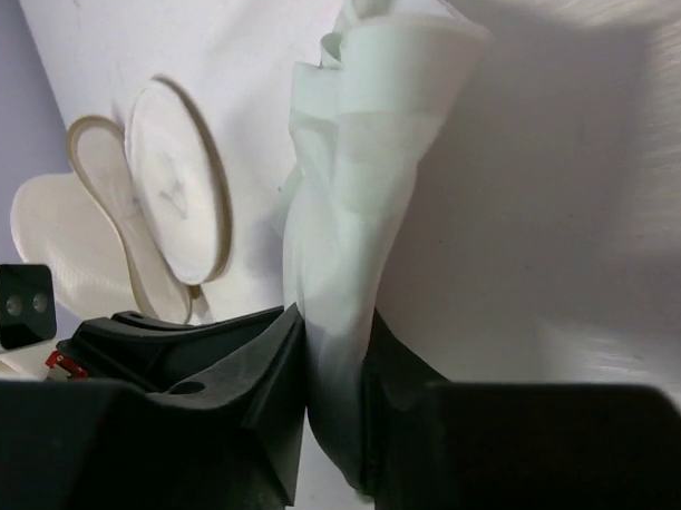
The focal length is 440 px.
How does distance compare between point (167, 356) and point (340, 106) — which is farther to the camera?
point (167, 356)

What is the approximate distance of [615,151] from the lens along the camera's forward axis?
4.53 inches

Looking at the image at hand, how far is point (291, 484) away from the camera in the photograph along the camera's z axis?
109 mm

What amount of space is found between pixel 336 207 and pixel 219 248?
0.731ft

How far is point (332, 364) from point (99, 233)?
359 millimetres

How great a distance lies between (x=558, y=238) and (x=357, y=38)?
86 millimetres

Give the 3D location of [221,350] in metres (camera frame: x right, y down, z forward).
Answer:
(-0.060, 0.048, 0.220)

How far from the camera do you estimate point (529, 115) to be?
5.09 inches

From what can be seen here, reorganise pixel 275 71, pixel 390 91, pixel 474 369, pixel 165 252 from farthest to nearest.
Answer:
pixel 165 252, pixel 275 71, pixel 474 369, pixel 390 91

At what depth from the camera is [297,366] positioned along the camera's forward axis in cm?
11.1

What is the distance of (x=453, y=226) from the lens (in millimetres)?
164

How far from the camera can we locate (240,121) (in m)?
0.257

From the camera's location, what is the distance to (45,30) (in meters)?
0.540

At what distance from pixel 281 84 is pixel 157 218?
22.7 cm

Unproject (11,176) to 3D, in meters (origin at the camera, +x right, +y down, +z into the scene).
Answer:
(-0.459, -0.110, 0.615)

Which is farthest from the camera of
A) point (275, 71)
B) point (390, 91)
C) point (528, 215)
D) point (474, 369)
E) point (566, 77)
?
point (275, 71)

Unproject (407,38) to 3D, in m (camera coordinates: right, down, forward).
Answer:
(0.014, -0.046, 0.092)

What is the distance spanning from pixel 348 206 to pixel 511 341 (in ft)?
0.299

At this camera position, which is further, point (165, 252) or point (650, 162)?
point (165, 252)

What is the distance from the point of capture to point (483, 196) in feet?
0.492

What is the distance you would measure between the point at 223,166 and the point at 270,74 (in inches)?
3.45

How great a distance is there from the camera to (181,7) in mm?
270

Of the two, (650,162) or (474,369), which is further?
(474,369)
